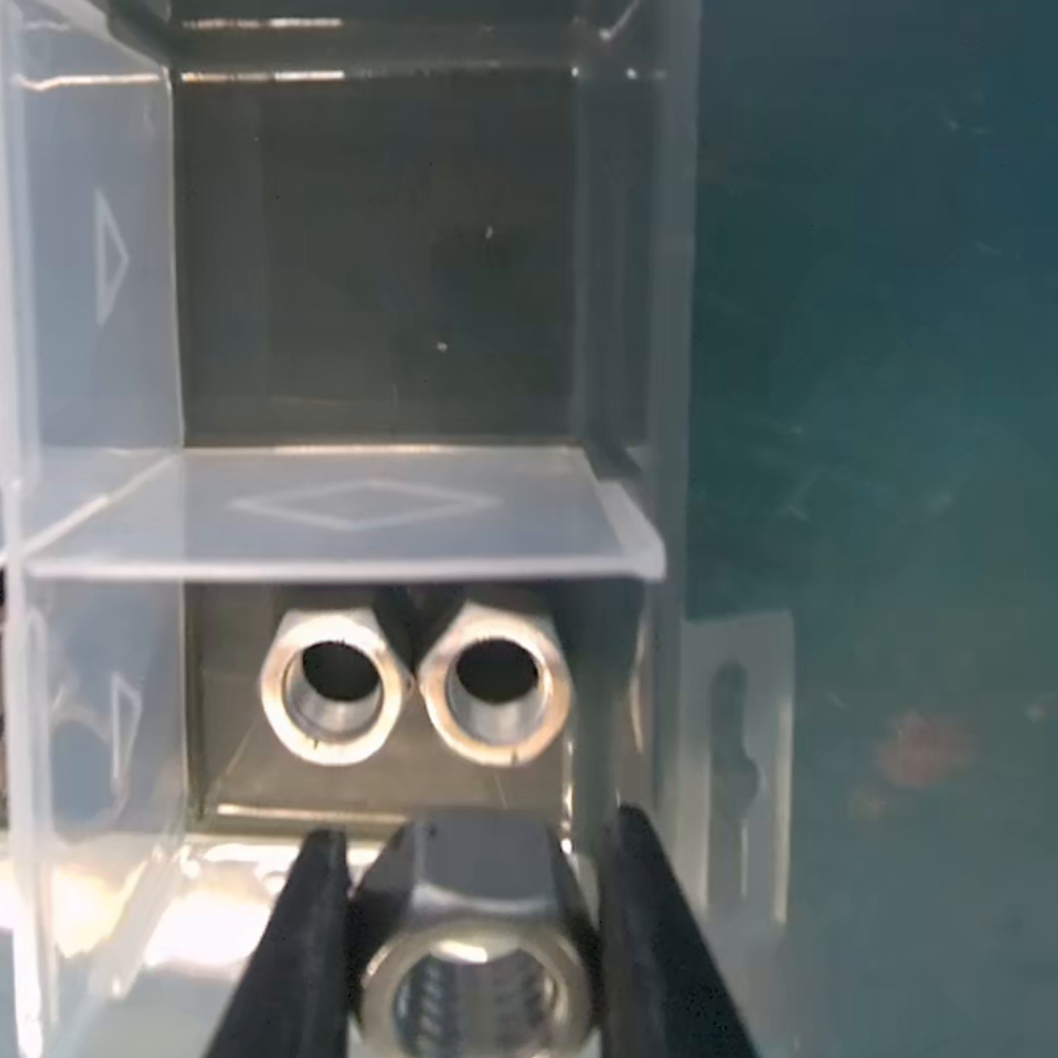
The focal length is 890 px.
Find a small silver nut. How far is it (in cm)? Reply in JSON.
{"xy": [495, 673], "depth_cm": 14.7}
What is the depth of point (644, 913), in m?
0.07
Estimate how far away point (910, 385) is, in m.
0.15
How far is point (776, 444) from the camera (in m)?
0.15
